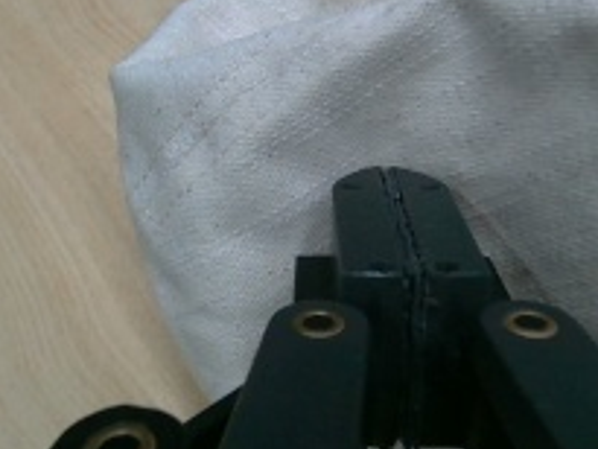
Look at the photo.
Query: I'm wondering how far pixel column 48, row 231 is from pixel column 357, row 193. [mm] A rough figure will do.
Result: 111
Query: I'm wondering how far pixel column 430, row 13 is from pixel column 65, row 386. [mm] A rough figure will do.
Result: 123
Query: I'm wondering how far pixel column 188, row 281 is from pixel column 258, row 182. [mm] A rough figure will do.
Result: 30
